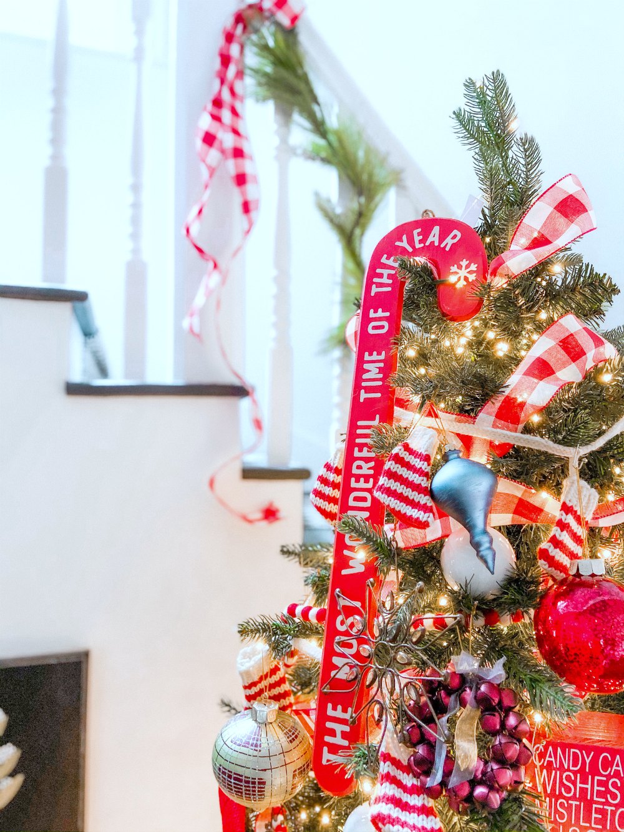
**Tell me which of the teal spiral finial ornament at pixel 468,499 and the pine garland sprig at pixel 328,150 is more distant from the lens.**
the pine garland sprig

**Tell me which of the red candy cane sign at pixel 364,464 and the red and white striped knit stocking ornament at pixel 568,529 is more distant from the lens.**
the red candy cane sign

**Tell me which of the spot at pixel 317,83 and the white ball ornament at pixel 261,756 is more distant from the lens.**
the spot at pixel 317,83

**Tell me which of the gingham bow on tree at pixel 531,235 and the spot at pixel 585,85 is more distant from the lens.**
the spot at pixel 585,85

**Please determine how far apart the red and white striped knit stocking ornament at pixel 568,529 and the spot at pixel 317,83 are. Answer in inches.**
approx. 42.8 in

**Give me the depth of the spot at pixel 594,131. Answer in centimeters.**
approx. 139.5 cm

